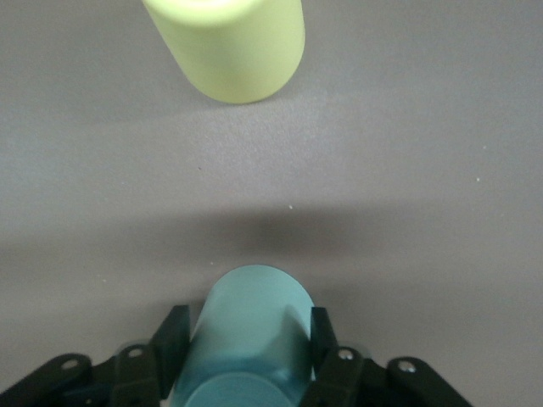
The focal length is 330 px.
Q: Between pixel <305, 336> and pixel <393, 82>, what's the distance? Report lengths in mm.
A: 144 millimetres.
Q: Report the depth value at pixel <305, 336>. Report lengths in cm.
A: 14.7 centimetres.
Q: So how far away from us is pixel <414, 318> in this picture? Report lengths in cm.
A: 19.6 centimetres.
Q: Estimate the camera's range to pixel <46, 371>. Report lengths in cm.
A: 10.1 centimetres.
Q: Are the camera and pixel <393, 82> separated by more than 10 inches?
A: No.
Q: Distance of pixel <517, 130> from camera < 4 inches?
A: No.
